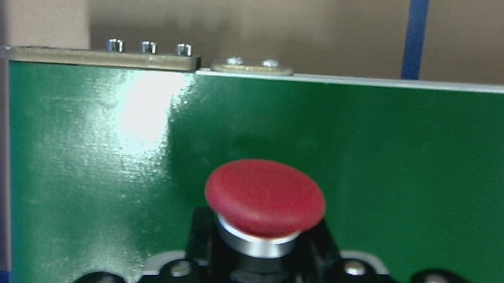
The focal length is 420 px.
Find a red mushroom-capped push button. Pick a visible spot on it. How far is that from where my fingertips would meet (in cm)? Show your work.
Where the fingertips would meet: at (262, 232), depth ≈ 16.0 cm
Red mushroom-capped push button: at (265, 198), depth ≈ 12.4 cm
Ahead = object depth - fingertip depth = 12.4 - 16.0 = -3.6 cm
Right of the fingertips ≈ -0.2 cm
Down from the fingertips ≈ -2.3 cm
Total distance = √(ahead² + right² + down²) = √((-3.6)² + (-0.2)² + (-2.3)²) = 4.3 cm
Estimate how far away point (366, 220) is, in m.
0.17
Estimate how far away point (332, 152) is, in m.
0.17
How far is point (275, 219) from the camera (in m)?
0.12
